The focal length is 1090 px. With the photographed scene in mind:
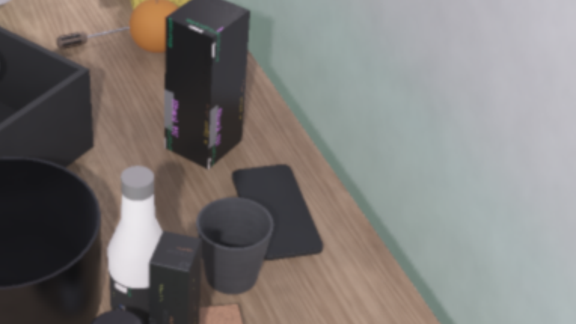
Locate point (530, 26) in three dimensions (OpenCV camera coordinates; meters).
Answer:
(0.261, -0.146, 1.211)

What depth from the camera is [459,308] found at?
148.5cm

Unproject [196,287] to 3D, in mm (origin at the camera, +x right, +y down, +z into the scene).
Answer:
(-84, 116, 997)

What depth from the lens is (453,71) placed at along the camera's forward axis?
4.519 ft

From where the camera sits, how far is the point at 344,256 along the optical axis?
125.6 cm

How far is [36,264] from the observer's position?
3.941 ft

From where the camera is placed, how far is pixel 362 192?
169.7cm

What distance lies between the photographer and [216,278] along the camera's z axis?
118.0cm

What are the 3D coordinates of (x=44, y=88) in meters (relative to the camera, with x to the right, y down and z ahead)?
(-0.306, -0.093, 1.354)

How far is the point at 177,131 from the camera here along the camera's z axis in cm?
135.1

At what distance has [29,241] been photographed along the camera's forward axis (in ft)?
4.028

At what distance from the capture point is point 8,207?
3.967ft
